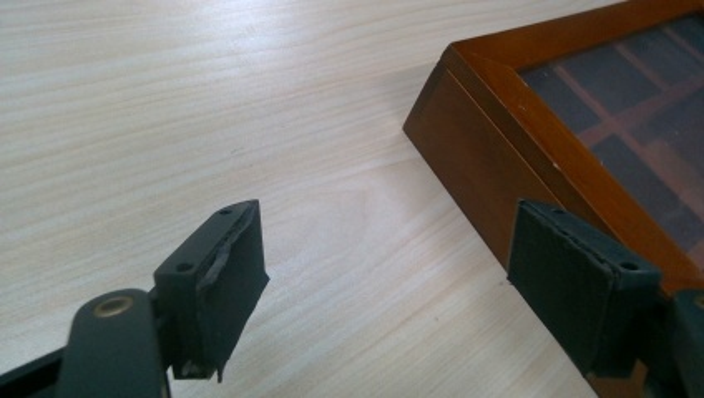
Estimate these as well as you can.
- depth to the spot at [286, 232]: 16.4 cm
- more distant: the spot at [112, 174] or the spot at [193, 24]: the spot at [193, 24]
- depth to the spot at [369, 95]: 22.0 cm
- range to the spot at [258, 118]: 19.1 cm
